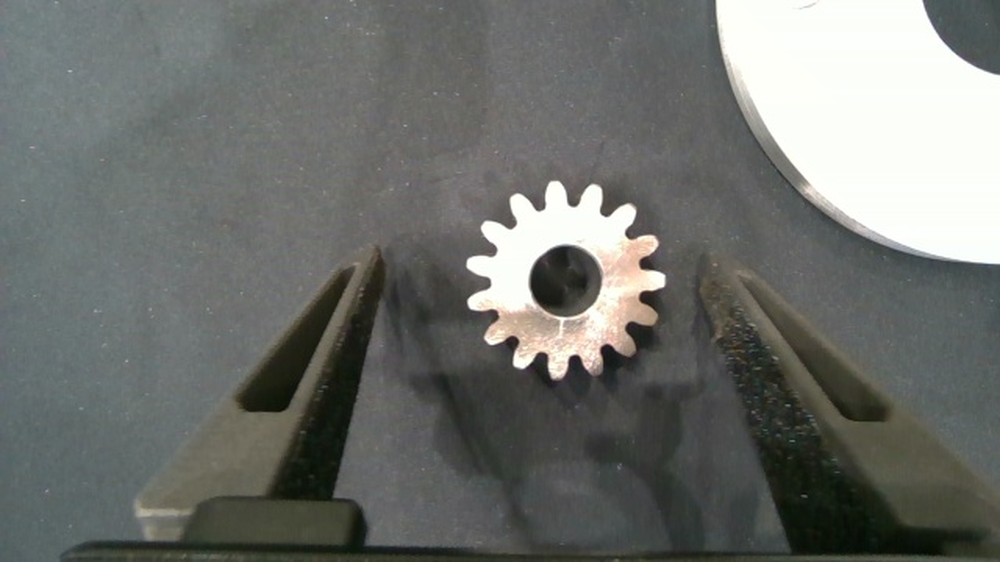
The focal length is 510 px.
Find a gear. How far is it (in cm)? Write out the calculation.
Position in the image: (553, 333)
Endpoints: (566, 194), (566, 372)
Span in pixels = 372 - 194 = 178 px
True span ≈ 3.9 cm
Depth = focal length * true span / span in pixels = 510 * 3.9 / 178 = 11.2 cm
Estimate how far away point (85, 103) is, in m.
0.132
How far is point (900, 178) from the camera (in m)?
0.121
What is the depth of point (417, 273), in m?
0.133
